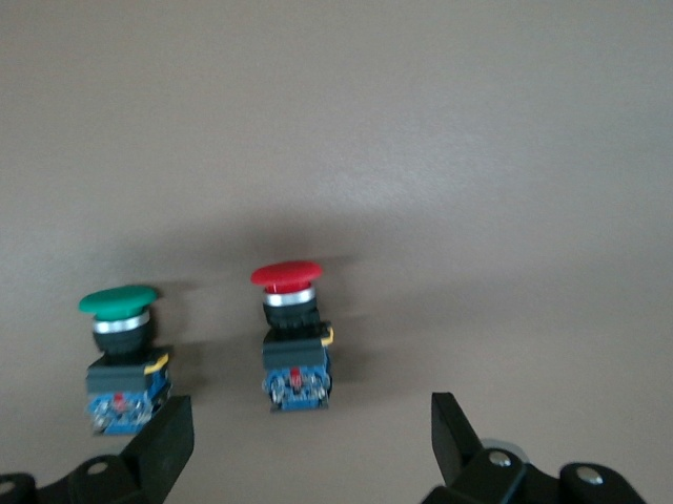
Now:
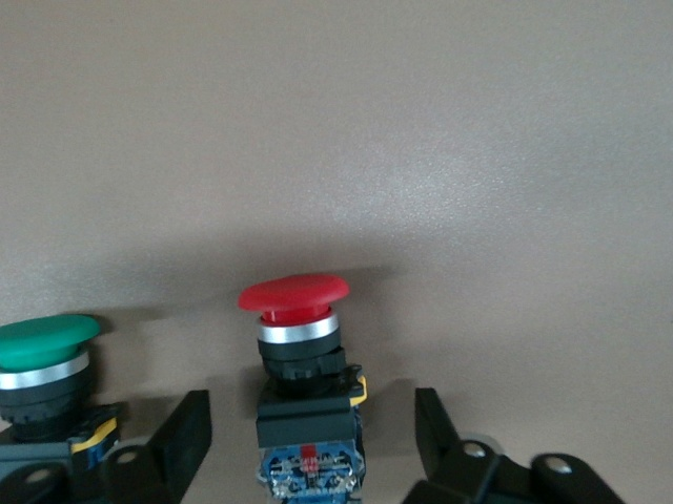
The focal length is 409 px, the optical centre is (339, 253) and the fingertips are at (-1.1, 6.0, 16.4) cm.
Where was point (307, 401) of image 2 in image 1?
[295, 341]
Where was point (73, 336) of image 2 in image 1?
[139, 301]
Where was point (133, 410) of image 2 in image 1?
[176, 351]
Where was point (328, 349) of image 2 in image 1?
[308, 309]
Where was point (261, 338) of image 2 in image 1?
[265, 302]
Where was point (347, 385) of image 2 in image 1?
[320, 333]
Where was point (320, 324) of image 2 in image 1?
[303, 294]
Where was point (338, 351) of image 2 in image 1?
[314, 311]
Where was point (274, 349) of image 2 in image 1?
[274, 309]
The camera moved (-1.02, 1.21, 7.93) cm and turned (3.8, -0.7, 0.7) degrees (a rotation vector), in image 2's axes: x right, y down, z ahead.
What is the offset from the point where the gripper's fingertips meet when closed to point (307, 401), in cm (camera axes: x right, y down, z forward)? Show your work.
Match in image 1: (295, 341)
Lens distortion: small
With the camera's turn undone = (295, 341) rotated by (-3.8, 0.7, -0.7) degrees = (301, 370)
Disparity in y = 370 − 401 = -31 px
Pixels from centre = 370 − 253 = 117 px
Depth = (focal length × move down − pixels from centre × move ahead) ÷ disparity = (409 × 1.21 − 117 × 7.93) ÷ (-31) = (494.89 − 927.81) ÷ (-31) = -432.92 ÷ (-31) = 14.0 cm
Right of the camera = (x − centre x) × depth ÷ focal length = (307 − 339) × 14.0 ÷ 409 = -1.1 cm
Down from the camera = (y − centre y) × depth ÷ focal length = (401 − 253) × 14.0 ÷ 409 = 5.1 cm
Offset = (right, down, depth) − fingertips = (-1.1, 5.1, 14.0) − (-1.1, 6.0, 16.4) = (0.0, -0.9, -2.4) cm
If I closed now, would that point be between the fingertips? maybe
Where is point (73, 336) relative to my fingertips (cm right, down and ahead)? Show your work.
Match in image 1: (139, 301)
Lens distortion: small
With the camera's turn undone = (139, 301) rotated by (-3.8, 0.7, -0.7) degrees = (144, 331)
Disparity in x = 144 − 73 = 71 px
Pixels from centre = 144 − 339 = -195 px
Depth = (focal length × move right − pixels from centre × move ahead) ÷ disparity = (409 × (-1.02) − (-195) × 7.93) ÷ 71 = (-417.18 − (-1546.35)) ÷ 71 = 1129.17 ÷ 71 = 15.9 cm
Right of the camera ≈ -10.5 cm
Down from the camera ≈ 3.3 cm
Offset = (right, down, depth) − fingertips = (-10.5, 3.3, 15.9) − (-1.1, 6.0, 16.4) = (-9.4, -2.7, -0.5) cm
If I closed now, would that point be between the fingertips? no
